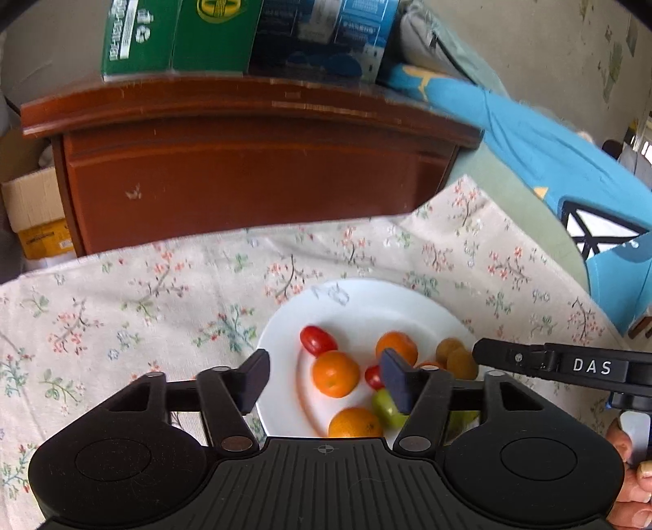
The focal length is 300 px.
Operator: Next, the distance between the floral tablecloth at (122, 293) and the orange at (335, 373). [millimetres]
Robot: 191mm
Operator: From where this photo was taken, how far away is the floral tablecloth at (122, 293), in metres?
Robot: 0.221m
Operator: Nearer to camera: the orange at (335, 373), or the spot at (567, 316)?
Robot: the orange at (335, 373)
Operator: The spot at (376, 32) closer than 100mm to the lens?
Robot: no
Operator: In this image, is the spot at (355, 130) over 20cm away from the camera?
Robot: yes
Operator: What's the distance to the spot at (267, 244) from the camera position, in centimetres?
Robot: 29.7cm
